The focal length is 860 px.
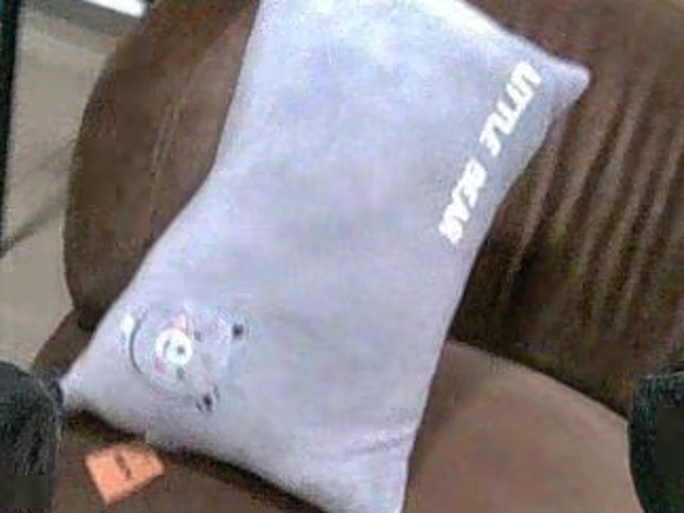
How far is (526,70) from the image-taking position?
66.9 centimetres

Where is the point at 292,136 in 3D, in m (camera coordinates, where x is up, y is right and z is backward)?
(0.084, -0.036, -0.617)

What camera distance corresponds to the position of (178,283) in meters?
0.595

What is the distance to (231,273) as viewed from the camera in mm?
588

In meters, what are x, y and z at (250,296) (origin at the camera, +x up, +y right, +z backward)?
(-0.028, -0.063, -0.582)

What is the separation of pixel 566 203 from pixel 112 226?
0.431 m

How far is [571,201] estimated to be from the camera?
84.3cm

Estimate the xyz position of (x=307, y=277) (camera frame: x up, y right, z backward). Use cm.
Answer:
(-1.6, -2.4, -58.4)

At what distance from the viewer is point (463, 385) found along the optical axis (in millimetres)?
812

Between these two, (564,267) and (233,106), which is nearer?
(233,106)

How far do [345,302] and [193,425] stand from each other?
134 mm

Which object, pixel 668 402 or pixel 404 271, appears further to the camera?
pixel 404 271

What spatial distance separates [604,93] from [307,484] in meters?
0.490

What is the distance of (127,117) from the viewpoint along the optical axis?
2.224 feet

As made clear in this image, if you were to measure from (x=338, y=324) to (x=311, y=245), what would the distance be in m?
0.057

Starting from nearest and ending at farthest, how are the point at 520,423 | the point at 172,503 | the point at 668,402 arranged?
the point at 668,402
the point at 172,503
the point at 520,423

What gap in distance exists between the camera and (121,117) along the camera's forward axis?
678mm

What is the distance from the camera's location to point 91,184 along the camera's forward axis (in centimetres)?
67.9

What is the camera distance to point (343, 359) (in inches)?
22.75

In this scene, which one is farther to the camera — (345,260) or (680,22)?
(680,22)

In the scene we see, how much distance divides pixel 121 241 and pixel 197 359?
0.500 ft

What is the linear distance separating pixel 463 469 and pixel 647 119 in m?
0.381

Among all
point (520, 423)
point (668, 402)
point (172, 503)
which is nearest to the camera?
point (668, 402)
